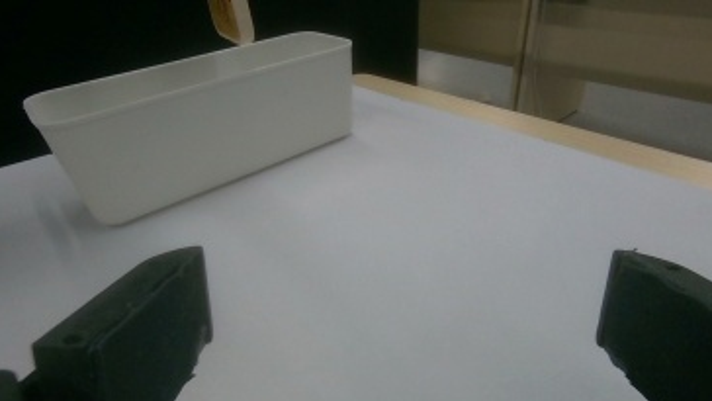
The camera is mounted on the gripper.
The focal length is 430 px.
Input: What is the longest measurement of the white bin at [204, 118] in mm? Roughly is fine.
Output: Approximately 260 mm.
